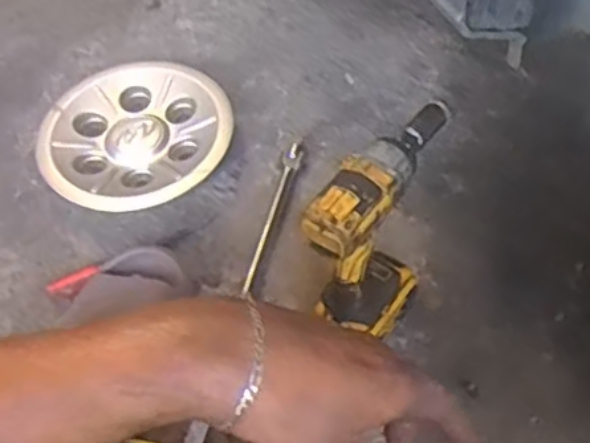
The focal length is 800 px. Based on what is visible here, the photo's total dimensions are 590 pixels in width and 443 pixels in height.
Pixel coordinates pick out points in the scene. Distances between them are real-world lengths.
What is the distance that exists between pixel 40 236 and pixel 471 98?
24.10 inches

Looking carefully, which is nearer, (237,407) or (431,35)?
(237,407)

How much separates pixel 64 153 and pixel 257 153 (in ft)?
0.836

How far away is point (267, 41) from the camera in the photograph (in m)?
1.204

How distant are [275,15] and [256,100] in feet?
0.640

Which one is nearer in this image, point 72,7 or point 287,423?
point 287,423

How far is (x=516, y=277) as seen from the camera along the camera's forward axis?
0.960m

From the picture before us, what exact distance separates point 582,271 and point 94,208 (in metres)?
0.605

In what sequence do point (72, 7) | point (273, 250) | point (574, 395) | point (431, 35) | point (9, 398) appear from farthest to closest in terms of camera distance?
point (72, 7) → point (431, 35) → point (273, 250) → point (574, 395) → point (9, 398)

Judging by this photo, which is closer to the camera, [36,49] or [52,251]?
[52,251]

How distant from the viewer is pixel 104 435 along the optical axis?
1.030 feet

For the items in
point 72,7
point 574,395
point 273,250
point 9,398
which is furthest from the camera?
point 72,7

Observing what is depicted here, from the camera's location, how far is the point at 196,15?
4.148 ft

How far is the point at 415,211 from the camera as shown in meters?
1.015

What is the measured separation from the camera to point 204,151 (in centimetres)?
106.7

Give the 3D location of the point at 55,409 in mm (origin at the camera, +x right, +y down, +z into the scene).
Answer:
(-90, 71, 300)

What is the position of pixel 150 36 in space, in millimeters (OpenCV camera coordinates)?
(-221, -283, 1222)

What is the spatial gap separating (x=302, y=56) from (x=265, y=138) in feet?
0.565

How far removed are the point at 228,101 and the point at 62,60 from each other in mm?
317

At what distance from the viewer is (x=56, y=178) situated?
1.010m

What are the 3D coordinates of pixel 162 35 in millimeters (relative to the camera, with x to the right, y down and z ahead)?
(-205, -287, 1231)

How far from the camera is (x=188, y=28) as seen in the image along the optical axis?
1.251 metres

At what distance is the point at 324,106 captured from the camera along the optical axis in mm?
1110
